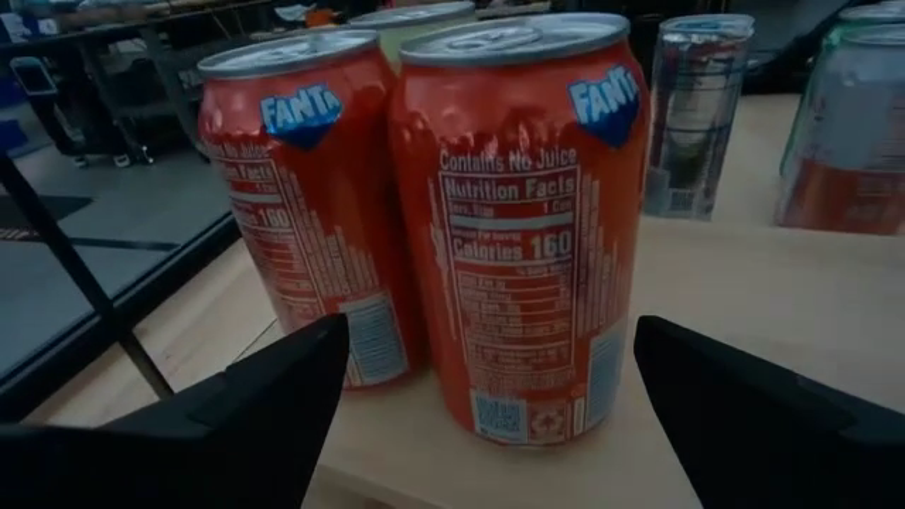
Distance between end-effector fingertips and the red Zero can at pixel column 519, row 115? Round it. Roughly 5 centimetres
